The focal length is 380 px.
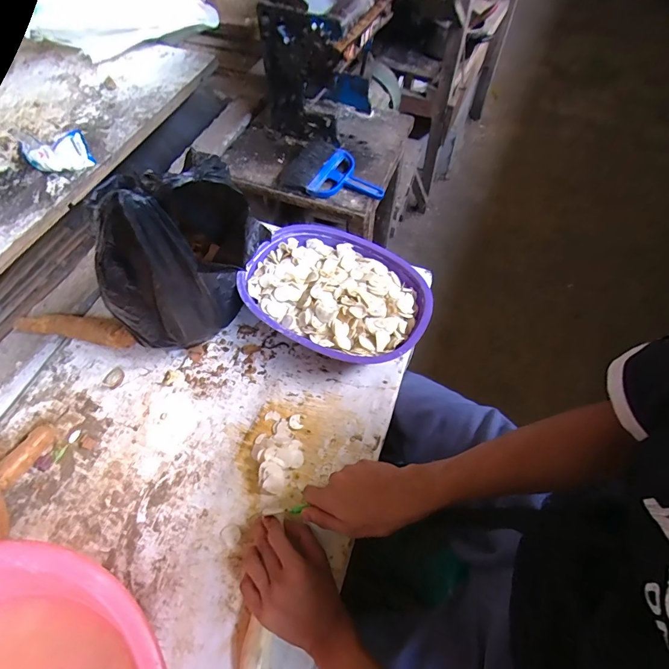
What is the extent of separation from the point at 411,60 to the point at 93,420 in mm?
1344

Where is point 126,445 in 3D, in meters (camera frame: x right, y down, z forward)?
(-0.300, 0.161, 0.545)

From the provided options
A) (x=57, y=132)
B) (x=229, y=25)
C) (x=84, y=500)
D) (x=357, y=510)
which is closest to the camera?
(x=357, y=510)

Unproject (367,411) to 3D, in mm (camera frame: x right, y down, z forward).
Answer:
(49, 115, 560)

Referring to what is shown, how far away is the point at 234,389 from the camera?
1.915 feet

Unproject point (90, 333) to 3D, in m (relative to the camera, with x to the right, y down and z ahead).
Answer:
(-0.386, -0.001, 0.597)

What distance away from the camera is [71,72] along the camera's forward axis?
1.01 metres

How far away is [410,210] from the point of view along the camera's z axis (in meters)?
1.60

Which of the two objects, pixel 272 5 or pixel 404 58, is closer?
pixel 272 5

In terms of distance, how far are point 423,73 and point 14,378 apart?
130.9 cm

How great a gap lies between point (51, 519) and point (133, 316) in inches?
11.42

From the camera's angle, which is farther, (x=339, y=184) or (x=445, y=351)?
(x=445, y=351)

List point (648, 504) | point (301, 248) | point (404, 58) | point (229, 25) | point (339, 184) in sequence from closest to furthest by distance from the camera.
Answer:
1. point (648, 504)
2. point (301, 248)
3. point (339, 184)
4. point (404, 58)
5. point (229, 25)

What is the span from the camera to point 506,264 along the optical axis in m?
1.45

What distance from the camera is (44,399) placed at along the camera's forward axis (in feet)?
1.92

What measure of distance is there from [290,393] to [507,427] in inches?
12.59

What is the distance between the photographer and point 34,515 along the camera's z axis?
0.50 meters

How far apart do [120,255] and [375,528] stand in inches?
16.20

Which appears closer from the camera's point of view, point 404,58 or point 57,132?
point 57,132

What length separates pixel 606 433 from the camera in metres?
0.35

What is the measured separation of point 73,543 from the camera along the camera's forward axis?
483 mm

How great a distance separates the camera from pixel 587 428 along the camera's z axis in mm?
360

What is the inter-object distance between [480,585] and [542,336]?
42.81 inches
